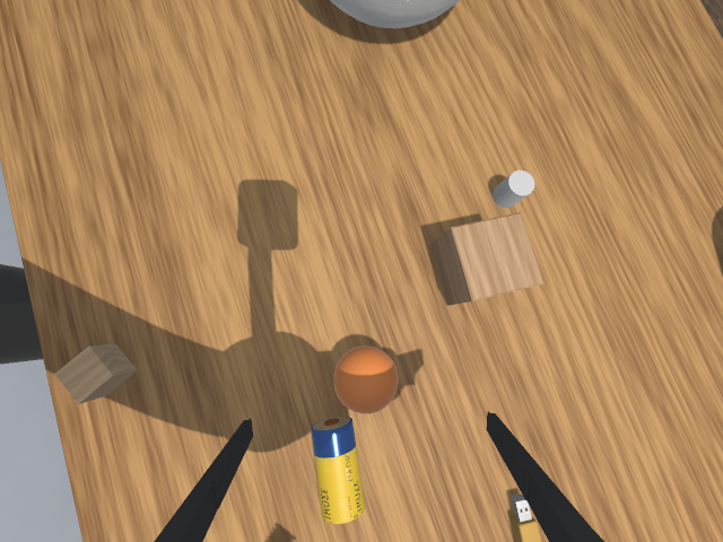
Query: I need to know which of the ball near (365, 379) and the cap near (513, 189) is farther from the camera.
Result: The cap.
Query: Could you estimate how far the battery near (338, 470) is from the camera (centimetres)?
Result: 18.3 centimetres.
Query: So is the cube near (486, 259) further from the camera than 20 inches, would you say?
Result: No.
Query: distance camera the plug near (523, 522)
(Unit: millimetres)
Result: 200 millimetres.
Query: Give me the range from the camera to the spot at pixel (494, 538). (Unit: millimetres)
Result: 207 millimetres.
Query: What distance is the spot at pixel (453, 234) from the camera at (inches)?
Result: 7.5 inches.
